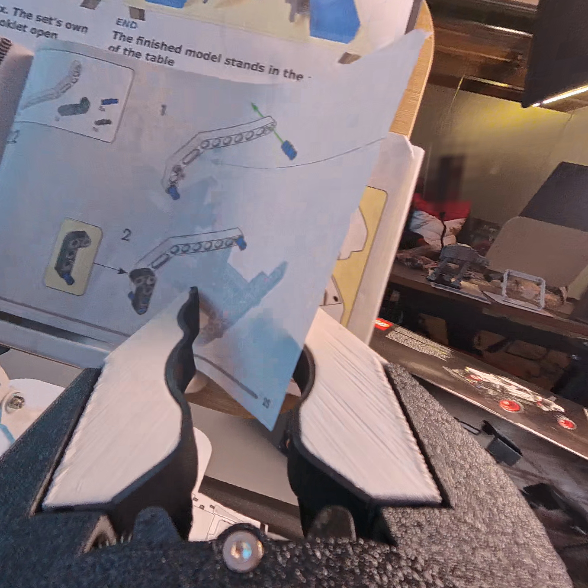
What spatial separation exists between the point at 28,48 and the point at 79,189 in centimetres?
8.3

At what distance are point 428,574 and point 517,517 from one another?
0.023 m

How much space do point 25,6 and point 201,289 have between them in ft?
0.582

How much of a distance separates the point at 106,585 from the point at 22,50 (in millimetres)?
229

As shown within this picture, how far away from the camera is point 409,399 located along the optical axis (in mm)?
86

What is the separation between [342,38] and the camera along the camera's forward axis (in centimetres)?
18.4

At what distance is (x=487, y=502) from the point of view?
65mm

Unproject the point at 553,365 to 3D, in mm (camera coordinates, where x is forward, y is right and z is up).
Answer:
(1665, 1087, -333)

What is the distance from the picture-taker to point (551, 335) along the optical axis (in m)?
1.616

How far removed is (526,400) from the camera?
0.904 feet

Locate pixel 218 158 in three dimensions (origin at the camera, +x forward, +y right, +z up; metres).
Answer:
(0.156, -0.035, 0.058)

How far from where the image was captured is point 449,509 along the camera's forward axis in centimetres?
6.2

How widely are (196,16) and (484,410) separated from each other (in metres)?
0.289

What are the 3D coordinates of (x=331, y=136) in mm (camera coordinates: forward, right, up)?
(101, 8, 41)

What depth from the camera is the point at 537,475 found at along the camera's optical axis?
9.45 inches

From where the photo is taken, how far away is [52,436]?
0.210 feet

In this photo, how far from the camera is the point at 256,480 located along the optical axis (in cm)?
29.9
